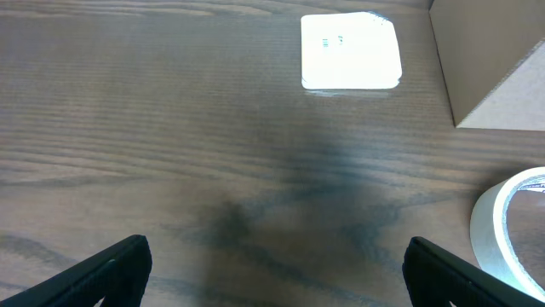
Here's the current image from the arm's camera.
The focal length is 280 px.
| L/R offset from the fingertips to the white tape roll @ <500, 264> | 12.4 cm to the right. |
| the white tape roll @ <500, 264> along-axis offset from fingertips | 3.7 cm. |
